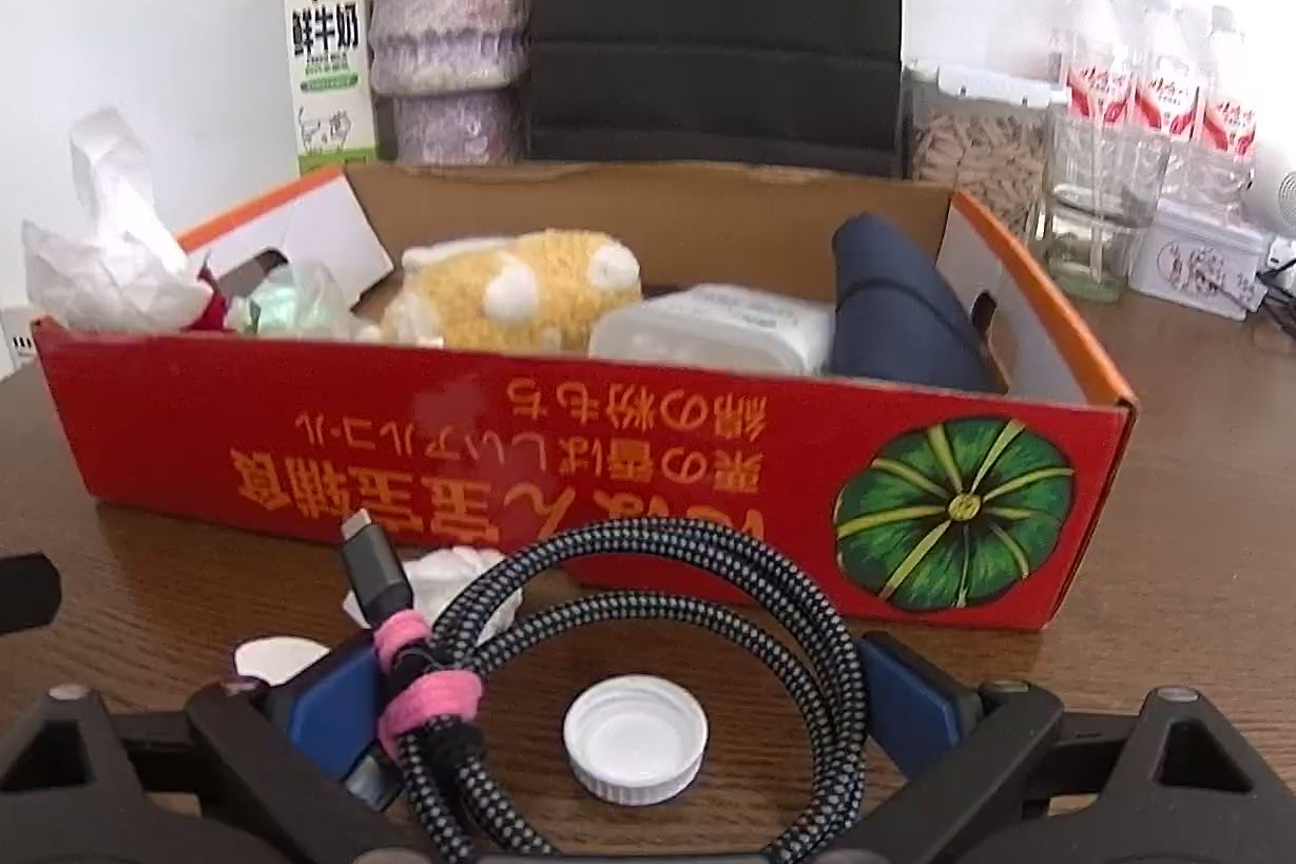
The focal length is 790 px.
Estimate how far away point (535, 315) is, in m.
0.26
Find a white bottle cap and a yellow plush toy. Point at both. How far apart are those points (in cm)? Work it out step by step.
White bottle cap: pixel (633, 732), depth ≈ 16.2 cm
Yellow plush toy: pixel (533, 294), depth ≈ 25.2 cm
Gap in the image plane ≈ 11.6 cm
Depth gap = 25.2 − 16.2 = 9.0 cm
Distance = √(gap in the image plane² + depth gap²) = √(11.6² + 9.0²) = 14.7 cm
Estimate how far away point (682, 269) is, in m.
0.40
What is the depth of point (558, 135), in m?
0.53
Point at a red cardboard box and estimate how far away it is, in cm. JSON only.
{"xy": [954, 509], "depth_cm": 17.6}
